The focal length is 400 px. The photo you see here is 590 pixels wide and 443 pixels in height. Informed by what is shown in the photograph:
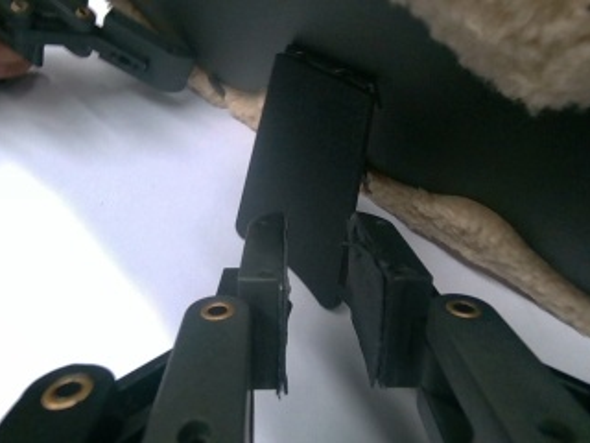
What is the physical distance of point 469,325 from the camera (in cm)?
6.7

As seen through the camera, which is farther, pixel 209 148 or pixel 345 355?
pixel 209 148

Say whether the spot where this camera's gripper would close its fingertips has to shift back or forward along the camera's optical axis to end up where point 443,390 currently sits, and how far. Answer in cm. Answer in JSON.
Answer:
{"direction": "back", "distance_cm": 4.1}

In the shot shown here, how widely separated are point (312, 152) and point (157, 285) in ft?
0.242

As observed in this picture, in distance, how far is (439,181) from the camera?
138 millimetres

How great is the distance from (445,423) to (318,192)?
6.7cm

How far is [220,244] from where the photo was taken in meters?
0.154

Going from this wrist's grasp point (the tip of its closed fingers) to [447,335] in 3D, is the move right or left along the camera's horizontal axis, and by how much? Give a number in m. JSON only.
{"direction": "right", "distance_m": 0.019}

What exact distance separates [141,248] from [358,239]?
97 millimetres

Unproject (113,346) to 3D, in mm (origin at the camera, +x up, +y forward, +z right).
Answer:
(-42, 133, -61)

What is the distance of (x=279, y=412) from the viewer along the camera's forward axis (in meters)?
0.117

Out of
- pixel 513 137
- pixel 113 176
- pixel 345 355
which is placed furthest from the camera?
pixel 113 176

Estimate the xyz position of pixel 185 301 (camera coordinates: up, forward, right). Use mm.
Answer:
(-28, 140, -39)

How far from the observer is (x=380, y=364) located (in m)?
0.080

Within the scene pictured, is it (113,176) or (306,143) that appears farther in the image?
(113,176)

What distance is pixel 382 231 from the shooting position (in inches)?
3.61

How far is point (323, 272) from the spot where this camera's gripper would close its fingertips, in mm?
14

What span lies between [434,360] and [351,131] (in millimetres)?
73

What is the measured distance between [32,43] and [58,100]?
61 millimetres

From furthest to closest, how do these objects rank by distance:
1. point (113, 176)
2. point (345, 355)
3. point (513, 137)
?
point (113, 176)
point (345, 355)
point (513, 137)

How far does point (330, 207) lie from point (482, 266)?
66 mm

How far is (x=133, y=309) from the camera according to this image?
14.0 centimetres

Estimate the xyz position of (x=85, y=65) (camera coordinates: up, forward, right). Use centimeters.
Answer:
(9.4, 23.7, -12.6)

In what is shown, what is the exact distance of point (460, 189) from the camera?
134 mm

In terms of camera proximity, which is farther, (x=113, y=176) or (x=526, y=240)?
(x=113, y=176)

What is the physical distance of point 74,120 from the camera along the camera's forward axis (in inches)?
8.11

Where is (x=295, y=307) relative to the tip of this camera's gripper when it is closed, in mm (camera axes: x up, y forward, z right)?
(-23, 24, -5)
